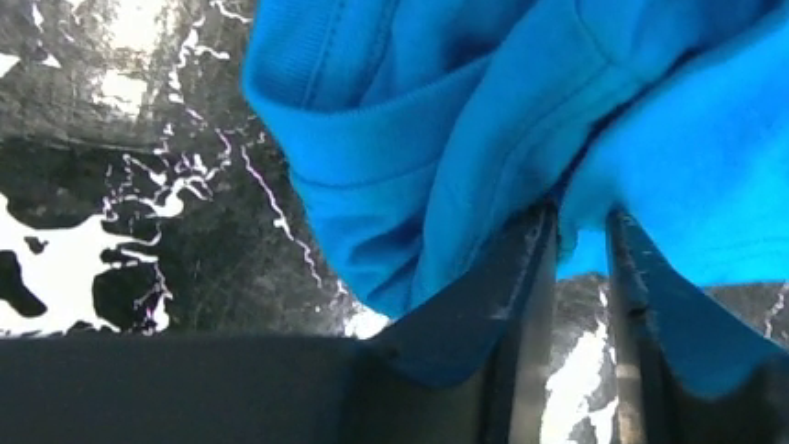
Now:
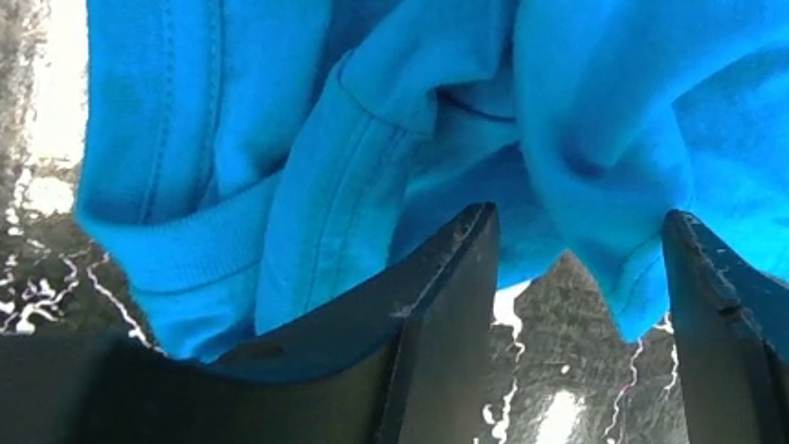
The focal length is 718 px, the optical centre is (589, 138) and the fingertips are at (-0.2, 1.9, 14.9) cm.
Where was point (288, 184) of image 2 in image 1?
[483, 97]
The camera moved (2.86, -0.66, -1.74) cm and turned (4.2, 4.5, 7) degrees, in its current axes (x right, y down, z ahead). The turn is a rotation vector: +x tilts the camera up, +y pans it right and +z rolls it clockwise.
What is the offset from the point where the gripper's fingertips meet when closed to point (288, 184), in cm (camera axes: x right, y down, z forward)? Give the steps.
Same point in image 1: (483, 97)
Lens distortion: small
Without the rotation = (483, 97) rotated by (-4.2, -4.5, -7) degrees = (424, 166)
Disparity in x = 424 - 288 = 136 px
Pixels from centre = 424 - 589 = -165 px
Depth = (focal length · move right - pixels from centre · move ahead) / disparity = (718 · 2.86 - (-165) · (-1.74)) / 136 = (2053.48 - 287.1) / 136 = 1766.38 / 136 = 13.0 cm
Right of the camera = (x - centre x) · depth / focal length = (288 - 589) · 13.0 / 718 = -5.4 cm
Down from the camera = (y - centre y) · depth / focal length = (184 - 138) · 13.0 / 718 = 0.8 cm
From the fingertips = (right, down, depth) - fingertips = (-5.4, 0.8, 13.0) - (-0.2, 1.9, 14.9) = (-5.2, -1.1, -1.9) cm
Between the fingers? no
